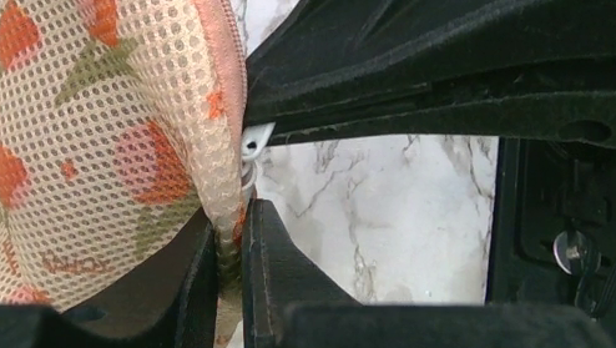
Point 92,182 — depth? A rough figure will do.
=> About 0.14 m.
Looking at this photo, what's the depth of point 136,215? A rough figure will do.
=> About 0.15 m.
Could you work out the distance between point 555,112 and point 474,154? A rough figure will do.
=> About 0.26 m.
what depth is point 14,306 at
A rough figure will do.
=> About 0.03 m.
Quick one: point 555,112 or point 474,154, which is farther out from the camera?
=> Point 474,154.
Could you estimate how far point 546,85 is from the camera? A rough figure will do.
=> About 0.11 m.
